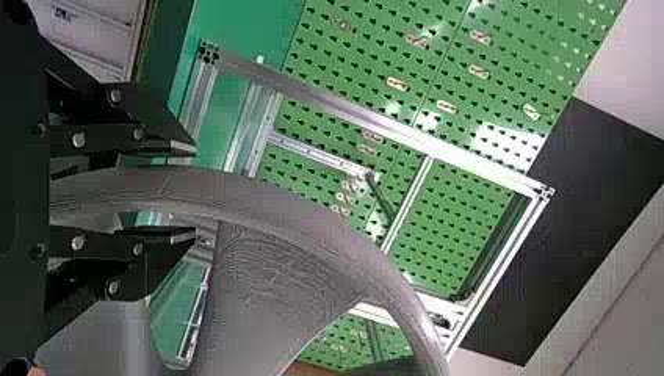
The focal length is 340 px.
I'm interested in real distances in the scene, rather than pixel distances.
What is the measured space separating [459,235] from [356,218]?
432mm

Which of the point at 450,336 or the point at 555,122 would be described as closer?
the point at 450,336

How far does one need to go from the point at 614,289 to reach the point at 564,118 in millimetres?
894

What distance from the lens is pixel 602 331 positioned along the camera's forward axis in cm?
162.3

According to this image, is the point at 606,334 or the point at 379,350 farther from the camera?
the point at 606,334

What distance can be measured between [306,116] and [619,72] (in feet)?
4.03

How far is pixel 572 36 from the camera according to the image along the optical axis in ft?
3.81

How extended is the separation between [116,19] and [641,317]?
7.366 ft

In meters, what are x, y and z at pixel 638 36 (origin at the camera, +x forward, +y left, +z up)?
(1.268, -1.159, 0.580)

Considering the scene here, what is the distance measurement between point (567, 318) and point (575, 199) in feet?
2.03

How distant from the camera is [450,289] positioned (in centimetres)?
143.9

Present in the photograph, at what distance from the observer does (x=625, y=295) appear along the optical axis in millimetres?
1581

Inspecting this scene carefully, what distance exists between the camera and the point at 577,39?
1164mm

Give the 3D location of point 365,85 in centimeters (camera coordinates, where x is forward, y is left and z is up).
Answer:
(117.2, -12.0, 36.5)

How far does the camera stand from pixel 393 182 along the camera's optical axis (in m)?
1.28

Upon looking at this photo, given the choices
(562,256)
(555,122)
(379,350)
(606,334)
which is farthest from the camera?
(606,334)

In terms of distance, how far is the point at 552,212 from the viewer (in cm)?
142.5

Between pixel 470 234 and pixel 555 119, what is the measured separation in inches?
20.77

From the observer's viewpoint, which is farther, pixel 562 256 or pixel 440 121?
pixel 562 256

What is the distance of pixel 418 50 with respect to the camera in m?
1.15

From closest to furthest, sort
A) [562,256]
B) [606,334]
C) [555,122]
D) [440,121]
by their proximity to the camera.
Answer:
[440,121], [555,122], [562,256], [606,334]

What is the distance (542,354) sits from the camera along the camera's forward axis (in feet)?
5.48

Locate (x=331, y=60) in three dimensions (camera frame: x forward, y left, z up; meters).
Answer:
(1.141, 0.000, 0.440)
